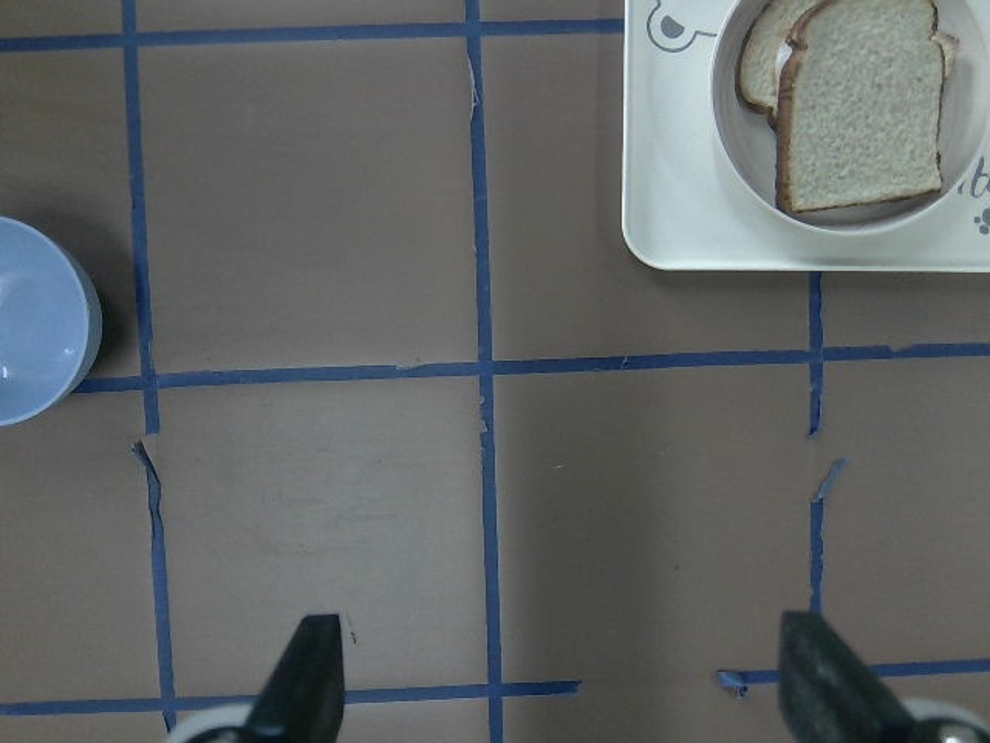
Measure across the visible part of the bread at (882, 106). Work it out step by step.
Real span ≈ 10.7 cm
Edges: (780, 106), (939, 106)
Span in pixels = 939 − 780 = 159 px
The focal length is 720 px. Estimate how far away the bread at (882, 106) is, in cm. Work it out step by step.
Depth = focal length × real span ÷ span in pixels = 720 × 10.7 ÷ 159 = 48.5 cm
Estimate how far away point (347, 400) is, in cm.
52.0
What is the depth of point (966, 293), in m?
0.524
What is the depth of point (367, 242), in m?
0.514
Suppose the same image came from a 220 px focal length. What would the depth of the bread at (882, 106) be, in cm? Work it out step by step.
Depth = focal length × real span ÷ span in pixels = 220 × 10.7 ÷ 159 = 14.8 cm
